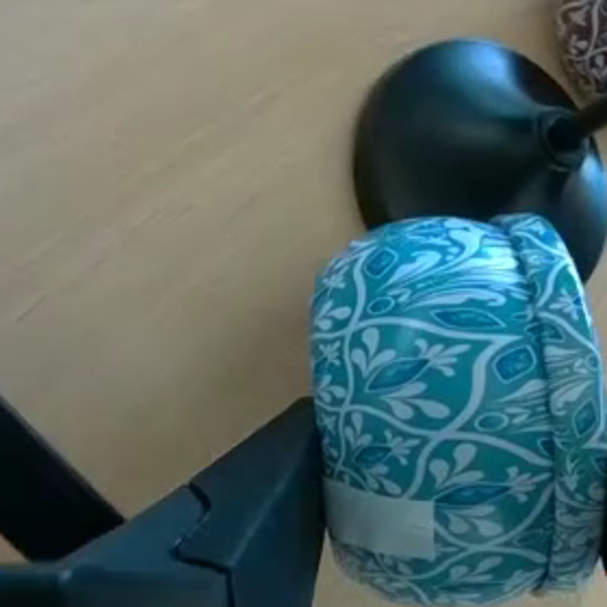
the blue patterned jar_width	37 millimeters
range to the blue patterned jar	88 millimeters
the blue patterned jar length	54 millimeters
